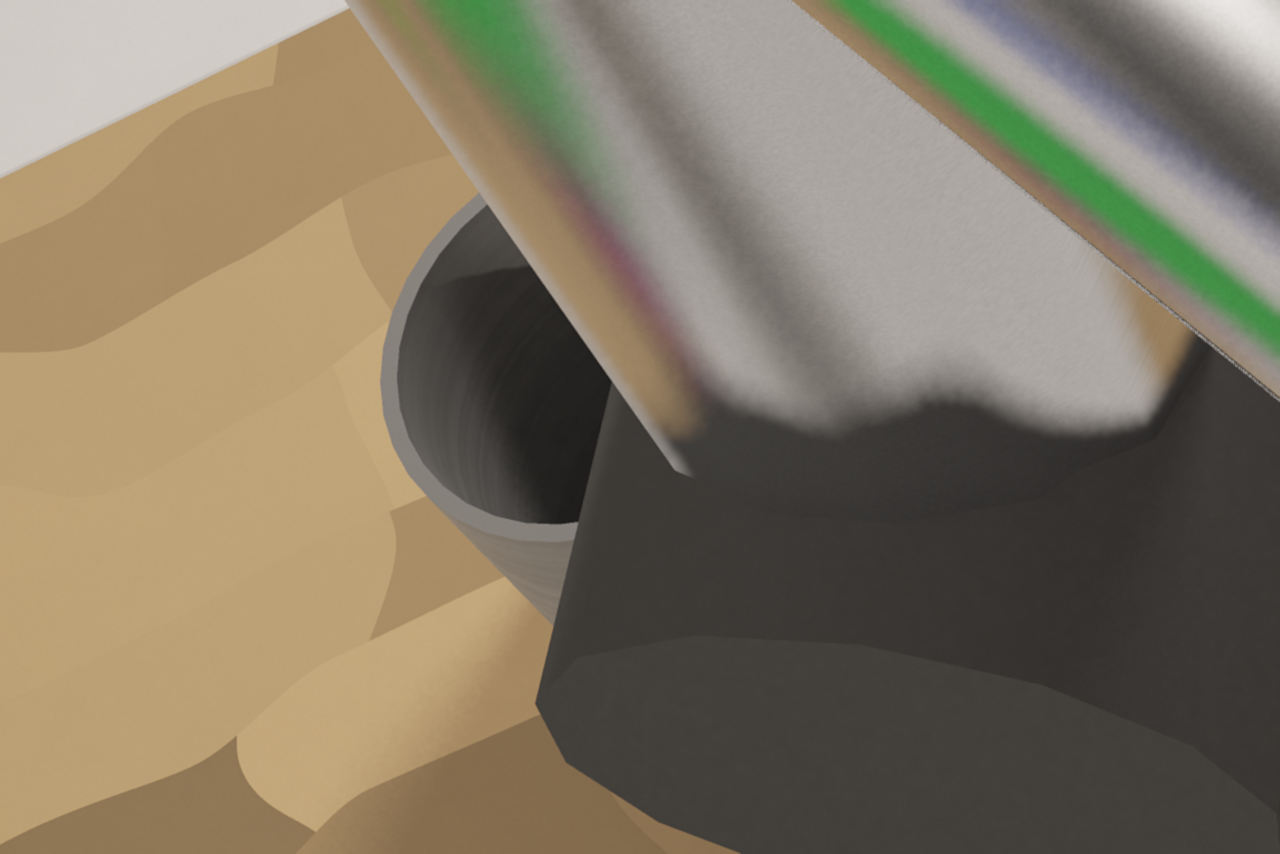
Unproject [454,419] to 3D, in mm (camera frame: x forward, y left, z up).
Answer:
(704, 31, 1)

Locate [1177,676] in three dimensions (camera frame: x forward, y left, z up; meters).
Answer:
(0.514, -0.066, -0.031)

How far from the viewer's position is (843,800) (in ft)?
1.838

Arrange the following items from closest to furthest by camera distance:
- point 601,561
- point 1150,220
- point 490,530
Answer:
point 1150,220
point 601,561
point 490,530

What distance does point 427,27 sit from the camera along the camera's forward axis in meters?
0.420

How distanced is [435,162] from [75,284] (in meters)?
0.079

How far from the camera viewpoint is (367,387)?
79.4 cm

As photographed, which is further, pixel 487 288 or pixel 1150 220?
pixel 487 288

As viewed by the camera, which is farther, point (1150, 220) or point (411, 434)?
point (411, 434)

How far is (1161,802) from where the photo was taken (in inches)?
21.01

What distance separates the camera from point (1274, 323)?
0.316 m

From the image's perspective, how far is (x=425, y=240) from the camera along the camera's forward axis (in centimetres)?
80.4

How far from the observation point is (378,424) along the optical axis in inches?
31.08

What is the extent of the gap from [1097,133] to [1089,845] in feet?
0.846

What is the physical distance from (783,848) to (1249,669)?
0.286 ft

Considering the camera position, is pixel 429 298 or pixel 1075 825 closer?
pixel 1075 825

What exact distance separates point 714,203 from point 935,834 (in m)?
0.149

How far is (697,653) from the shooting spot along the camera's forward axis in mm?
520

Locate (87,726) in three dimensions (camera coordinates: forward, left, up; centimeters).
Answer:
(78.4, 10.3, -5.6)

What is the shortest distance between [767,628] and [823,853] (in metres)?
0.081

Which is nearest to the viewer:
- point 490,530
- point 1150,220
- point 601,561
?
point 1150,220

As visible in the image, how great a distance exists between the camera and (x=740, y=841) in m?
0.587
